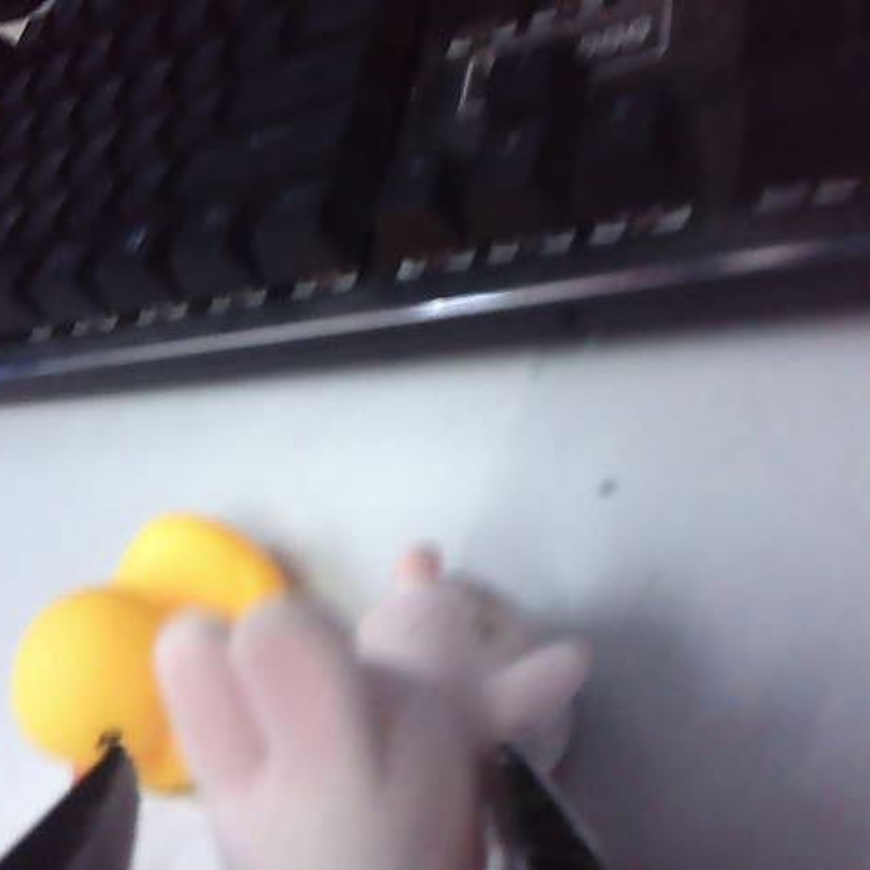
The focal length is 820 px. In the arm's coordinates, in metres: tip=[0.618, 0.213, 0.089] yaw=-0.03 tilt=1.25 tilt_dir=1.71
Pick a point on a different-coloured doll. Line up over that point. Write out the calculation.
Different-coloured doll: at (383, 716)
Going straight down, the gripper lands at: (313, 753)
Offset right in the picture ~ 0.013 m
Offset up in the picture ~ 0.000 m
Picture right, in the arm's axes = (cos(yaw), sin(yaw)) = (cos(-0.03), sin(-0.03)) = (1.000, -0.030)
Picture up, in the arm's axes = (-sin(yaw), cos(yaw)) = (0.030, 1.000)
Move = offset right * picture right + offset up * picture up = 0.013 * (1.000, -0.030) + 0.000 * (0.030, 1.000) = (0.013, 0.000) m
Target = tip + move = (0.618, 0.213) + (0.013, 0.000) = (0.631, 0.213) m
Distance to move = sqrt(0.013**2 + 0.000**2) = 0.013 m
Lined up already (within 0.02 m)? 0.013 < 0.02, so yes
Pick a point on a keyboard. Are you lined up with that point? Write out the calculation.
Keyboard: at (254, 202)
Going straight down, the gripper lands at: (313, 753)
Offset right in the picture ~ -0.024 m
Offset up in the picture ~ 0.114 m
Picture right, in the arm's axes = (cos(yaw), sin(yaw)) = (cos(-0.03), sin(-0.03)) = (1.000, -0.030)
Picture up, in the arm's axes = (-sin(yaw), cos(yaw)) = (0.030, 1.000)
Move = offset right * picture right + offset up * picture up = -0.024 * (1.000, -0.030) + 0.114 * (0.030, 1.000) = (-0.021, 0.115) m
Target = tip + move = (0.618, 0.213) + (-0.021, 0.115) = (0.597, 0.328) m
Distance to move = sqrt((-0.021)**2 + 0.115**2) = 0.117 m
Lined up (within 0.02 m)? 0.117 >= 0.02, so no
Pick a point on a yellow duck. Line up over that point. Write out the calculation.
Yellow duck: at (100, 680)
Going straight down, the gripper lands at: (313, 753)
Offset right in the picture ~ -0.044 m
Offset up in the picture ~ 0.017 m
Picture right, in the arm's axes = (cos(yaw), sin(yaw)) = (cos(-0.03), sin(-0.03)) = (1.000, -0.030)
Picture up, in the arm's axes = (-sin(yaw), cos(yaw)) = (0.030, 1.000)
Move = offset right * picture right + offset up * picture up = -0.044 * (1.000, -0.030) + 0.017 * (0.030, 1.000) = (-0.043, 0.018) m
Target = tip + move = (0.618, 0.213) + (-0.043, 0.018) = (0.575, 0.231) m
Distance to move = sqrt((-0.043)**2 + 0.018**2) = 0.047 m
Lined up already (within 0.02 m)? 0.047 >= 0.02, so no
